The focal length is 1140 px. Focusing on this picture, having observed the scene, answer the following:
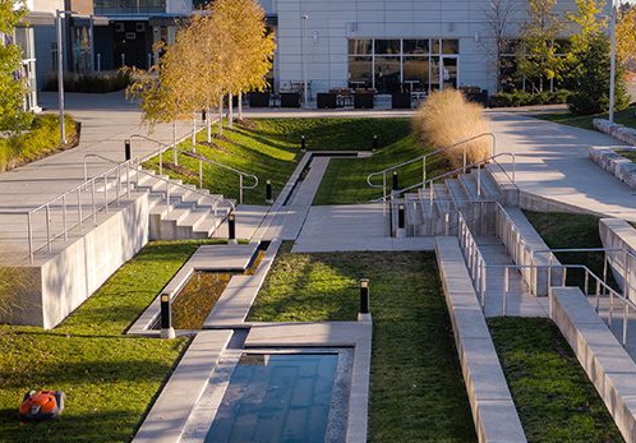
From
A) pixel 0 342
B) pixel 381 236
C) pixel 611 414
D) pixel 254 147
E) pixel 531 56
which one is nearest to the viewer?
pixel 611 414

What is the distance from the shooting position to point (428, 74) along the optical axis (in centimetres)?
5695

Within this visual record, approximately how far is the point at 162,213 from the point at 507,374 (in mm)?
12905

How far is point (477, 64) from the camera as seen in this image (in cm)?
5697

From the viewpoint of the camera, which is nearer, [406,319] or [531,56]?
[406,319]

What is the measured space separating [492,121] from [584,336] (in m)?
30.5

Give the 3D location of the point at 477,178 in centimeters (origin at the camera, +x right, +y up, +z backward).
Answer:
(369, 100, -2630)

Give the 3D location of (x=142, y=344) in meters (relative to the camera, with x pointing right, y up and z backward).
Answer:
(-2.43, -1.71, -16.05)

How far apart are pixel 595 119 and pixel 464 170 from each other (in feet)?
42.3

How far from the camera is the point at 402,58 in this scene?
57.6 meters

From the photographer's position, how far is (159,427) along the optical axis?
41.4 feet

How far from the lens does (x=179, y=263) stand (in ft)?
73.5

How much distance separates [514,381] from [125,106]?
40331mm

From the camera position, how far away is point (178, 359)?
15404 millimetres

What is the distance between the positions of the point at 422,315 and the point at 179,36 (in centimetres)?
2137

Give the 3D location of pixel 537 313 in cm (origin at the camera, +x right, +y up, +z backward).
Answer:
(328, -137, -1689)

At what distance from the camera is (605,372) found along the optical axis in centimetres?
1224

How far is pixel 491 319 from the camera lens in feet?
53.9

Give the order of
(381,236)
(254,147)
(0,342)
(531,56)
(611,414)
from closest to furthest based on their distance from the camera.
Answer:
(611,414)
(0,342)
(381,236)
(254,147)
(531,56)

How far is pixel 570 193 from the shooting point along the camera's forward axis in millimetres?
23741

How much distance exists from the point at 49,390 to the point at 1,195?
10873 millimetres

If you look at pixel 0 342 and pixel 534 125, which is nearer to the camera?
pixel 0 342

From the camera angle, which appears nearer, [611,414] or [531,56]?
[611,414]
